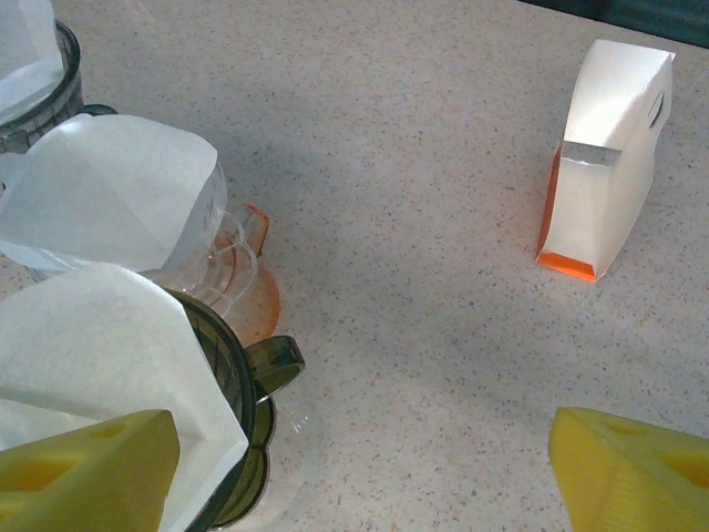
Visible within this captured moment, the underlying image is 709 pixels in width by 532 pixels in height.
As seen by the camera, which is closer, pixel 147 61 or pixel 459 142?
pixel 459 142

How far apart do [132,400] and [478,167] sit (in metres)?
0.371

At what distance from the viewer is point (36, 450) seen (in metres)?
0.072

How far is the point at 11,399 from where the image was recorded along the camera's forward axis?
0.155 metres

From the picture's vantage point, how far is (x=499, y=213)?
40.6 centimetres

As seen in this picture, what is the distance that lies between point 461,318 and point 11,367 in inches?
11.66

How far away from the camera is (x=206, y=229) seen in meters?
0.205

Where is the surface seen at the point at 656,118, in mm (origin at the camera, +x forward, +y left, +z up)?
(315, -221, 112)

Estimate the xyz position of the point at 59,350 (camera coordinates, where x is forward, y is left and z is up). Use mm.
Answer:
(157, 109, -29)

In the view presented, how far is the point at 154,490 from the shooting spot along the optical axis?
8.5 centimetres

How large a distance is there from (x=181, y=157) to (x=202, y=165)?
0.75 inches

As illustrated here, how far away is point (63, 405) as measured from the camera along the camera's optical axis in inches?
6.17

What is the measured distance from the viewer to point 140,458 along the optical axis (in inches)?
3.14

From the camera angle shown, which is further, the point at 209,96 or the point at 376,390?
the point at 209,96

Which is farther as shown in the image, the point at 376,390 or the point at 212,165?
the point at 376,390

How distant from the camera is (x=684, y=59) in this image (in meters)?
0.487

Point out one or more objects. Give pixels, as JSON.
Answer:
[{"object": "orange dripper", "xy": [257, 290]}]

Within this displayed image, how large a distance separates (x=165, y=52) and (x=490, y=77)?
15.08 inches
